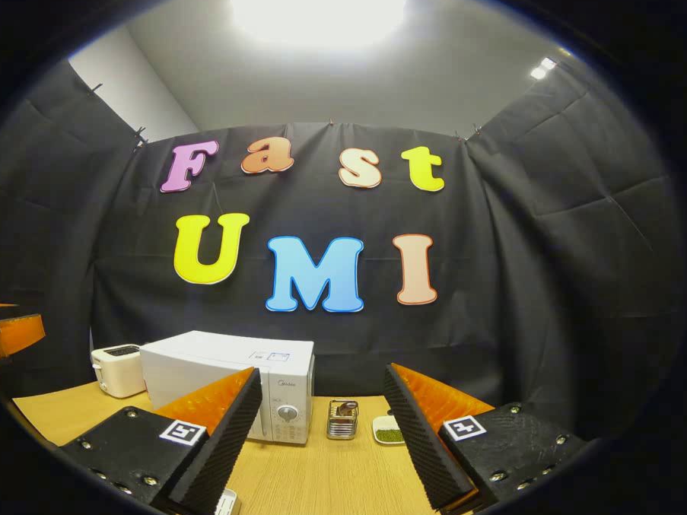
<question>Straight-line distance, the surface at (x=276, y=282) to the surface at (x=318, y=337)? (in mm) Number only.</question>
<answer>266</answer>
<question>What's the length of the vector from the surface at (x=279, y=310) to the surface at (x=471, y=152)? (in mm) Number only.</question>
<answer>1215</answer>
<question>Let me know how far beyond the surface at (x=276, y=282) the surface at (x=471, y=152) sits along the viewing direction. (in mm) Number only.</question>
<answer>180</answer>
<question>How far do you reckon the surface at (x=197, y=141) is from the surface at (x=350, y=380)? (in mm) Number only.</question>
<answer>1416</answer>
